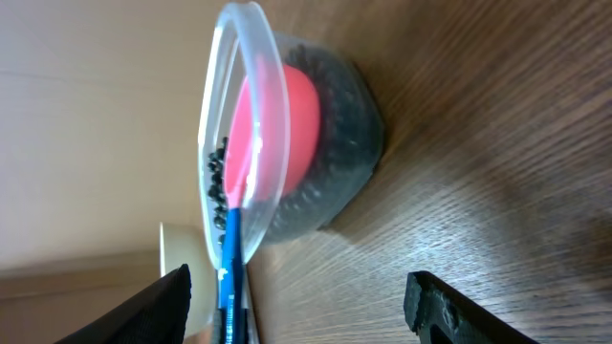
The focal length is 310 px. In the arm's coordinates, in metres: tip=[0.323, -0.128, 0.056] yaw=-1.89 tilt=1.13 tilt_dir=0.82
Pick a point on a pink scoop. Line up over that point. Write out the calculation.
Pink scoop: pixel (304, 115)
Spot straight below the gripper: (455, 253)
Error right in the picture ≈ -0.045 m
Error up in the picture ≈ 0.059 m
Picture right, in the arm's axes = (cos(yaw), sin(yaw)) = (cos(-1.89), sin(-1.89)) = (-0.314, -0.949)
Picture up, in the arm's axes = (-sin(yaw), cos(yaw)) = (0.949, -0.314)
Move = error right * picture right + error up * picture up = -0.045 * (-0.314, -0.949) + 0.059 * (0.949, -0.314) = (0.070, 0.024) m
Goal = tip + move = (0.323, -0.128) + (0.070, 0.024) = (0.393, -0.104) m
Distance to move = sqrt(0.070^2 + 0.024^2) = 0.074 m
Lined up already (within 0.02 m)? 0.074 >= 0.02, so no
